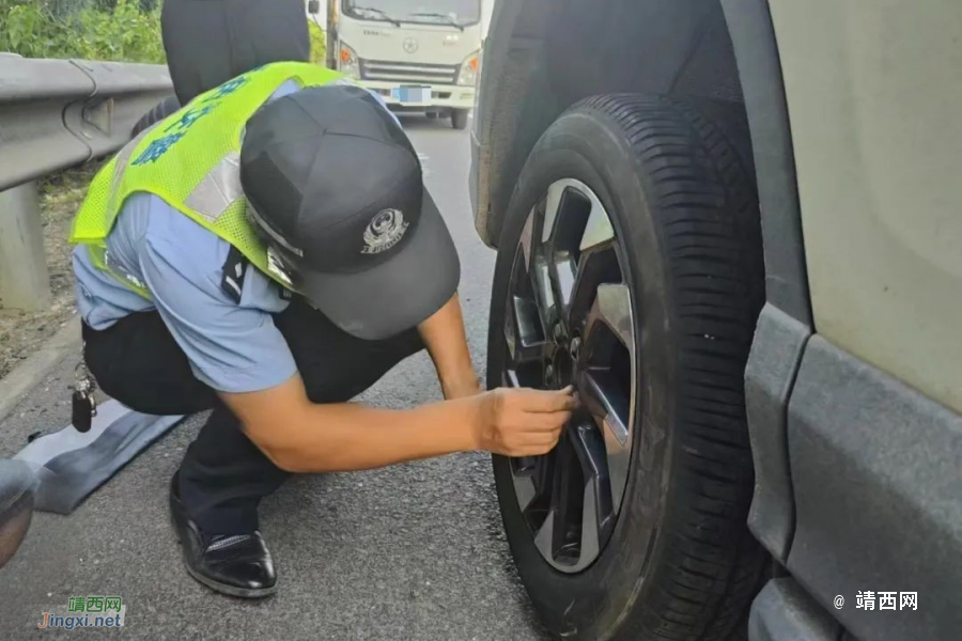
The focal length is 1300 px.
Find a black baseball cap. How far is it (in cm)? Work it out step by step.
Location: (347, 210)
Endpoints: (281, 97), (414, 326)
Size in pixels = √((414 - 281)² + (326 - 97)²) = 265 px
Actual size ≈ 30.7 cm
Depth = focal length × actual size / size in pixels = 1300 × 30.7 / 265 = 150.6 cm
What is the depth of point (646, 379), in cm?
140.9
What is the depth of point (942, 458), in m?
1.09
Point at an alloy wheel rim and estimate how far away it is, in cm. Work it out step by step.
Location: (579, 355)
Endpoints: (567, 178), (579, 569)
Size in pixels = √((579 - 567)² + (569 - 178)²) = 391 px
Actual size ≈ 49.7 cm
Depth = focal length × actual size / size in pixels = 1300 × 49.7 / 391 = 165.2 cm
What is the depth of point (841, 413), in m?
1.17
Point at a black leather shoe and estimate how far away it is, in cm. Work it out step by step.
Location: (223, 556)
Endpoints: (170, 514), (273, 593)
Size in pixels = √((273 - 170)² + (593 - 514)²) = 130 px
Actual size ≈ 18.4 cm
Depth = focal length × actual size / size in pixels = 1300 × 18.4 / 130 = 184.0 cm
